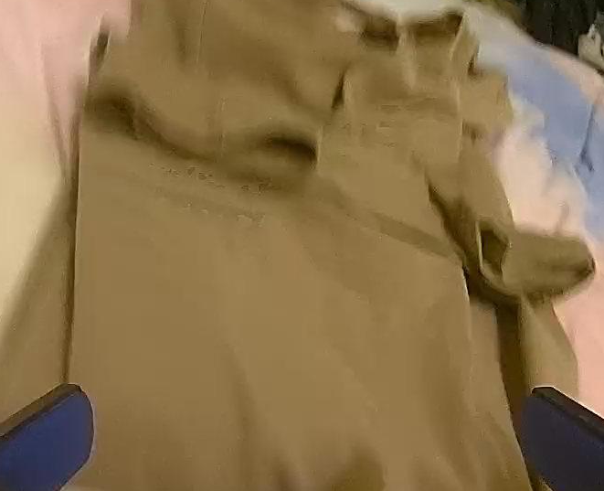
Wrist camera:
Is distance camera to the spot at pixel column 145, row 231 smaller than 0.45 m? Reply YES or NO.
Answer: YES
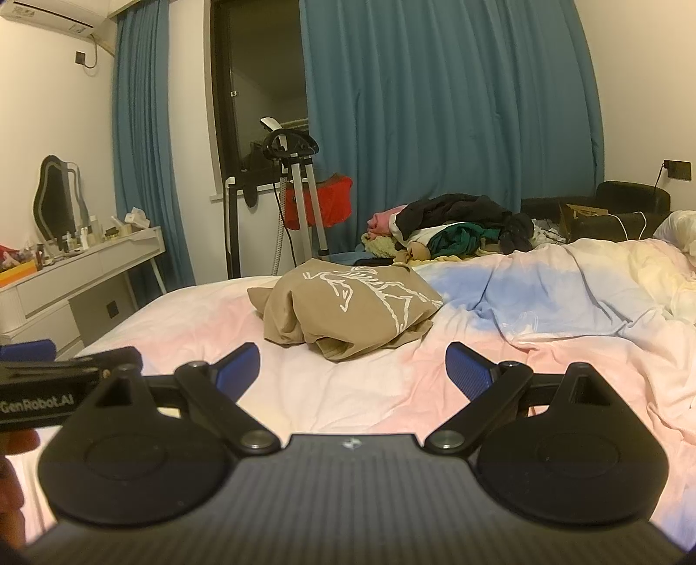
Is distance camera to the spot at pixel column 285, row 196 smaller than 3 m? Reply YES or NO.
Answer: YES
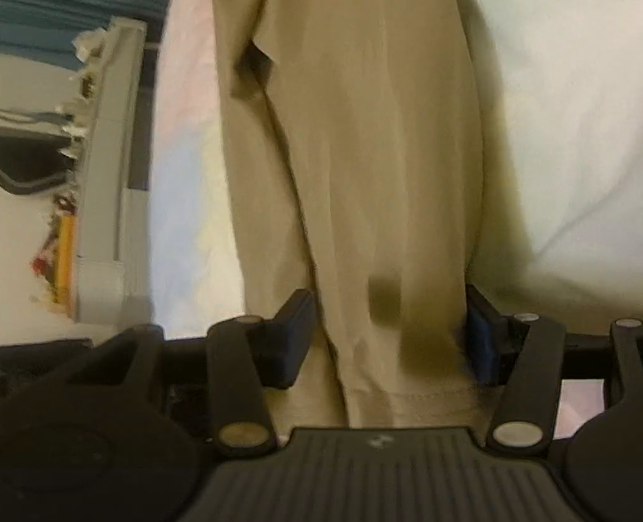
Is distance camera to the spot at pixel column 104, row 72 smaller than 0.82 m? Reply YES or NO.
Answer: NO
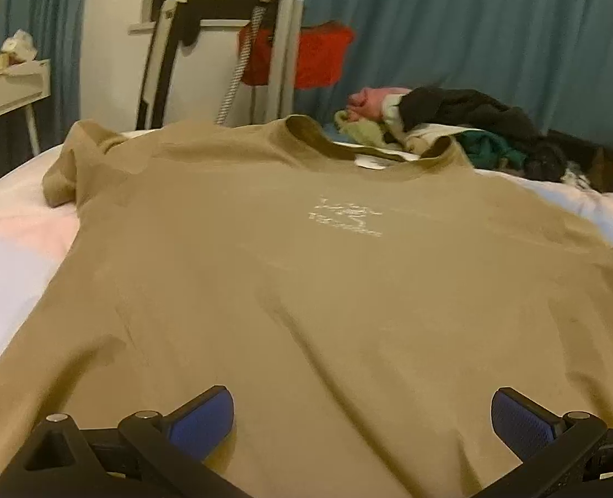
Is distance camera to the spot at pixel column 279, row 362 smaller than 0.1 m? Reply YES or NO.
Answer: NO
